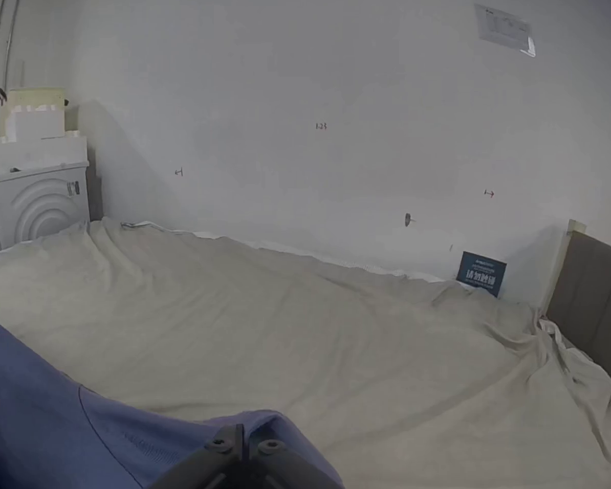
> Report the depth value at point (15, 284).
about 51.6 cm
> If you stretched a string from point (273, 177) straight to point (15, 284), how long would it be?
about 94.5 cm
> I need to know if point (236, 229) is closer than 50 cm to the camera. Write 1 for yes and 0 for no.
0
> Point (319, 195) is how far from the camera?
about 106.4 cm
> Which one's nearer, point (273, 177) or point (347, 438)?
point (347, 438)
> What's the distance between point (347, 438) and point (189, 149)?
about 123.7 cm
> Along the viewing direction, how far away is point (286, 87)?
about 100.8 cm
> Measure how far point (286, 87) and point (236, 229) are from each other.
about 60.5 cm
